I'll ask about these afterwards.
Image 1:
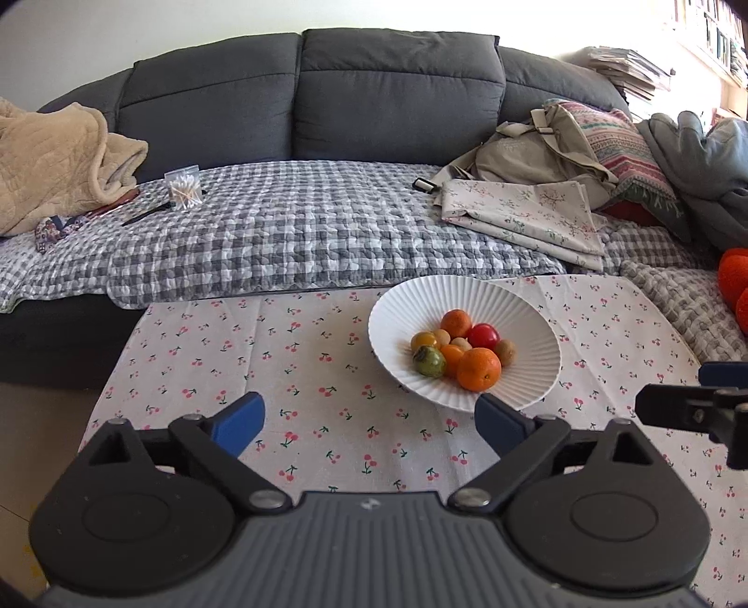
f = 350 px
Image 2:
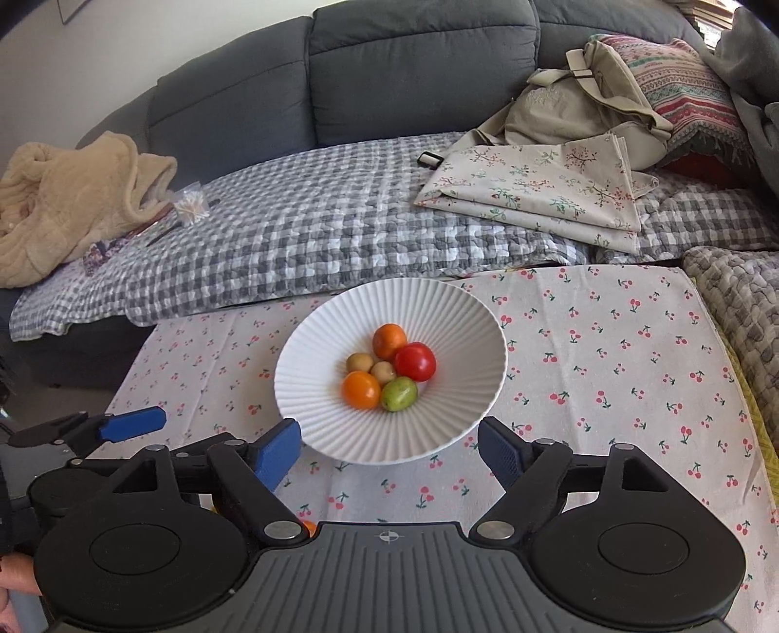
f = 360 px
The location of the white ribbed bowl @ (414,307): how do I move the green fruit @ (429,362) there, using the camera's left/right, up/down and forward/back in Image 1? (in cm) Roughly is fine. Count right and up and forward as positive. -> (+0, +5, +9)
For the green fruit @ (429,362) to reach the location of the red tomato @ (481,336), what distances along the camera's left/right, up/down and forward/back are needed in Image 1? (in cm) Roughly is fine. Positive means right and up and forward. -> (+7, +2, +5)
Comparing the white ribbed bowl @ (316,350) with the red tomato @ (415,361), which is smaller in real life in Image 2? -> red tomato
